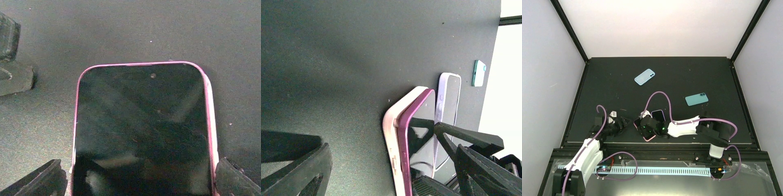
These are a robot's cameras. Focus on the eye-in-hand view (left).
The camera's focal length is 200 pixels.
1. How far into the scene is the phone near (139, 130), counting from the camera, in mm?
I'd say 104 mm.
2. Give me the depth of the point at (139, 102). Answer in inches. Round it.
About 4 in from the camera.
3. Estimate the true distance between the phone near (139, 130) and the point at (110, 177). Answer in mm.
They're about 28 mm apart.
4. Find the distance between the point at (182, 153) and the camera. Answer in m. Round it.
Approximately 0.10 m.
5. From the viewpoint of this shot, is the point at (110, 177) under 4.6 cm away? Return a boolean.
false
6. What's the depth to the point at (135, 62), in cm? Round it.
Somewhere near 14 cm.
